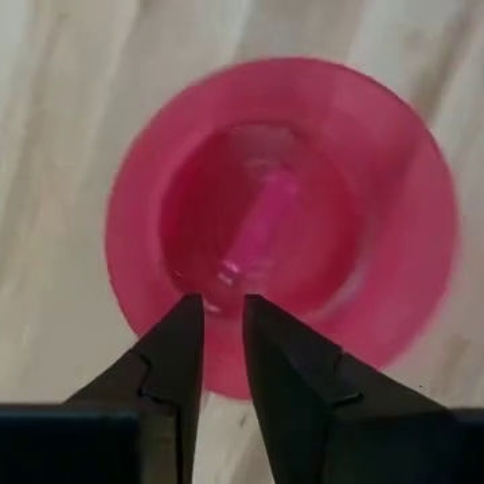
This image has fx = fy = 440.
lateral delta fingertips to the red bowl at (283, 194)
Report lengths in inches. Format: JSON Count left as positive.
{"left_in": -1.2}
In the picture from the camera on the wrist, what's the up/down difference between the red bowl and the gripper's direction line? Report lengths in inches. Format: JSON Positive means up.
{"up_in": 0.5}
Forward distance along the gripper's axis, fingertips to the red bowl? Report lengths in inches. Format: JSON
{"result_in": 3.4}
